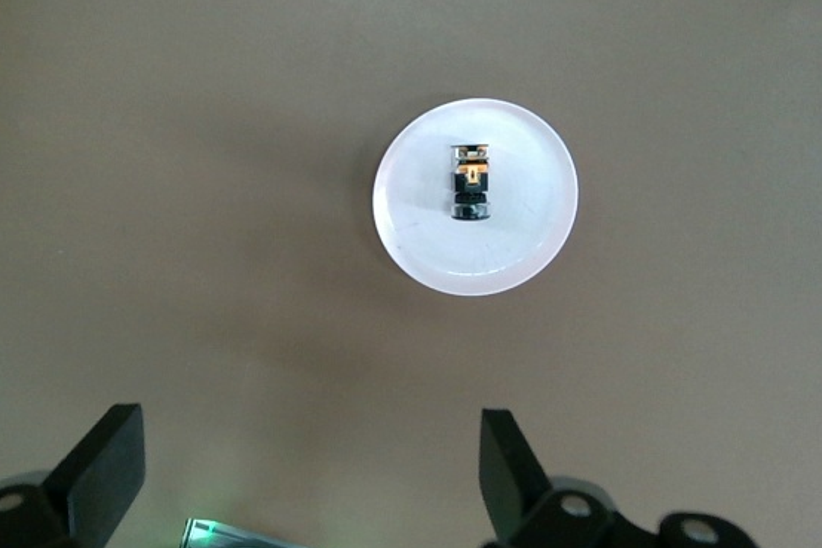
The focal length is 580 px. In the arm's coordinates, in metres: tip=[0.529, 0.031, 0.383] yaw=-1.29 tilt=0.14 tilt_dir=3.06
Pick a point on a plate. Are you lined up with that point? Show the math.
Plate: at (530, 250)
Where the gripper would land: (360, 174)
Error right in the picture: about 0.160 m
Error up in the picture: about -0.073 m
Picture right, in the arm's axes = (cos(yaw), sin(yaw)) = (cos(-1.29), sin(-1.29)) = (0.277, -0.961)
Picture up, in the arm's axes = (-sin(yaw), cos(yaw)) = (0.961, 0.277)
Move = error right * picture right + error up * picture up = 0.160 * (0.277, -0.961) + (-0.073) * (0.961, 0.277) = (-0.026, -0.174) m
Target = tip + move = (0.529, 0.031) + (-0.026, -0.174) = (0.503, -0.143) m
Distance to move = sqrt((-0.026)^2 + (-0.174)^2) = 0.176 m
Lined up (within 0.02 m)? 0.176 >= 0.02, so no
